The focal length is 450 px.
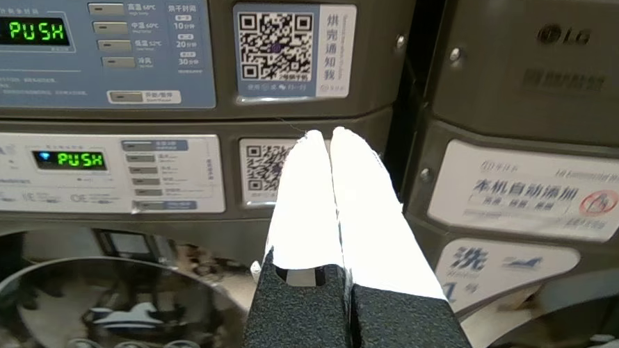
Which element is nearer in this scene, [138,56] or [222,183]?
[138,56]

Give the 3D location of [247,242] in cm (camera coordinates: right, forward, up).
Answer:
(-7.4, 53.6, -8.1)

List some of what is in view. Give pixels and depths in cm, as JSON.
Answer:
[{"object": "QR sticker", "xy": [276, 46], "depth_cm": 37.8}]

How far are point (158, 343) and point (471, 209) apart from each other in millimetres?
501

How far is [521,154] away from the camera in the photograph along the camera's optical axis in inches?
17.08

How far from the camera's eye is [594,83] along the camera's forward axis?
0.38 m

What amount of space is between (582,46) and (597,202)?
180mm

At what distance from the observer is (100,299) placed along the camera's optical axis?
2.032 ft

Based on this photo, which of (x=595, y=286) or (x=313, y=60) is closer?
(x=313, y=60)

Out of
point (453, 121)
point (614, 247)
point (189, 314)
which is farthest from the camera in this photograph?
point (189, 314)

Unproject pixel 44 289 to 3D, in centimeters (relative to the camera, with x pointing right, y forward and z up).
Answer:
(-35.9, 60.0, -15.6)

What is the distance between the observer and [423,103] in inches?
17.57

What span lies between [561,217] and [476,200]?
9.3 centimetres

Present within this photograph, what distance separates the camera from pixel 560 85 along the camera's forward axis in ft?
1.26

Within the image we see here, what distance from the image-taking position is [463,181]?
0.46 metres

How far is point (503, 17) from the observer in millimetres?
358

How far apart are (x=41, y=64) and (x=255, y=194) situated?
0.23 meters

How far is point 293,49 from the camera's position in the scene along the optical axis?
381mm
